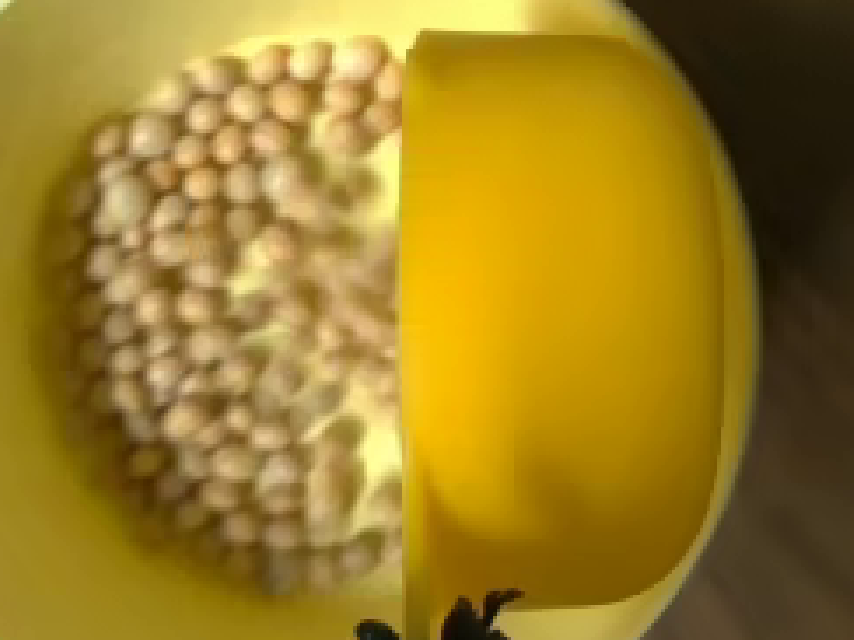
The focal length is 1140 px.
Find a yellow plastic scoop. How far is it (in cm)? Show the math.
Position in the image: (561, 190)
Edge pixels: (561, 36), (561, 603)
Size in the image = 603 − 36 = 567 px
True size ≈ 5.7 cm
Distance = focal length × true size ÷ size in the image = 1140 × 5.7 ÷ 567 = 11.5 cm
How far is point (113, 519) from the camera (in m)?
0.18
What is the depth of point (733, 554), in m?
0.24
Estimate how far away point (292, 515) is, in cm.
19.2
